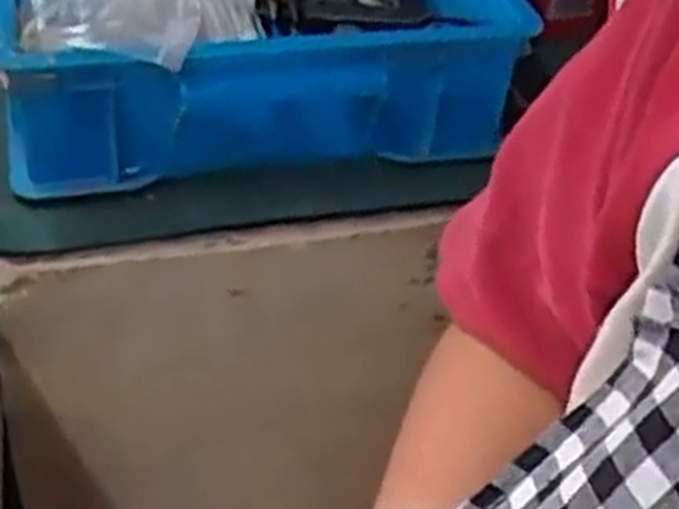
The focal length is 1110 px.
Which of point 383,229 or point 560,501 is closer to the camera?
point 560,501

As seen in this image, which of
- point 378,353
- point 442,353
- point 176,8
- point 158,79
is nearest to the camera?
point 442,353

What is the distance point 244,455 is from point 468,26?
30.2 centimetres

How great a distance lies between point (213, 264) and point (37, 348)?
10.1 cm

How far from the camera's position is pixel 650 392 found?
0.276 meters

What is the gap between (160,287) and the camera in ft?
1.832

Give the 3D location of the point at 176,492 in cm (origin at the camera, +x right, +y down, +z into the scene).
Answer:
(-10.1, 14.6, 69.7)

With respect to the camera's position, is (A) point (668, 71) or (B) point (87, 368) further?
(B) point (87, 368)

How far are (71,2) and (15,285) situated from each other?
0.143 m

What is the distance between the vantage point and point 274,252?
55.9cm

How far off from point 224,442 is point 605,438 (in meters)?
0.429

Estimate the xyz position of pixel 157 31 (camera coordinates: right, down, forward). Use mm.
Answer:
(-91, -112, 549)

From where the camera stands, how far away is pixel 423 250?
0.584 metres

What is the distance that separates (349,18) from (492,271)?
0.232 m

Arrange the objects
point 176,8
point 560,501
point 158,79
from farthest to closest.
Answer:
point 176,8 > point 158,79 > point 560,501

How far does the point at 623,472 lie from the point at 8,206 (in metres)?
0.371

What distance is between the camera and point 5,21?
0.527 meters

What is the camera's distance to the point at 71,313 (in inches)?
21.81

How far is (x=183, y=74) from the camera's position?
1.710ft

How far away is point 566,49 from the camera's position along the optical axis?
0.724 metres

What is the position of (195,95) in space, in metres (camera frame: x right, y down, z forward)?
(-0.070, -0.077, 0.535)

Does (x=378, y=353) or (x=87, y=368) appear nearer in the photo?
(x=87, y=368)

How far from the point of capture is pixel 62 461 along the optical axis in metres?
0.636
